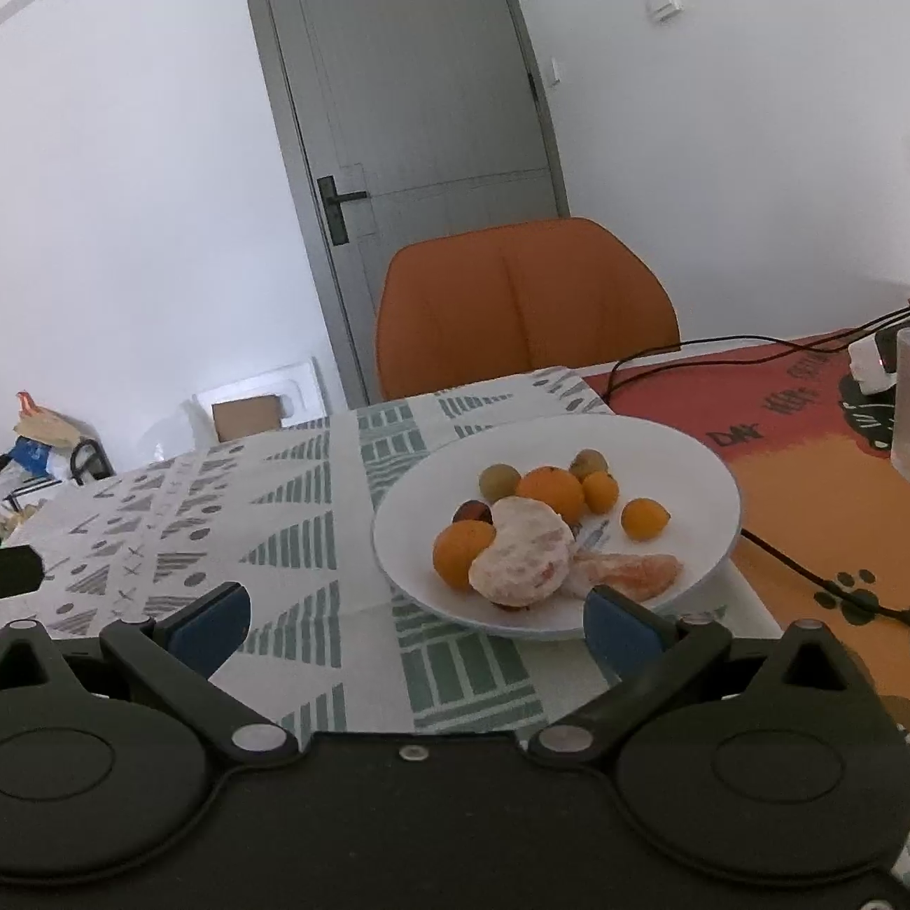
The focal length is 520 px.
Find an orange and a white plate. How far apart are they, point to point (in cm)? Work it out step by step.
Orange: at (463, 542), depth ≈ 26.5 cm
White plate: at (657, 463), depth ≈ 30.4 cm
Gap across the image ≈ 13.4 cm
Depth gap = 30.4 - 26.5 = 3.9 cm
Straight-line distance = √(gap across the image² + depth gap²) = √(13.4² + 3.9²) = 14.0 cm
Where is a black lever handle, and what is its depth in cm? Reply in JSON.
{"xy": [327, 185], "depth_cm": 150.5}
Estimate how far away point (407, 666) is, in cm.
24.3
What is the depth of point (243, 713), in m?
0.061
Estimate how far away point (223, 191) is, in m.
1.485
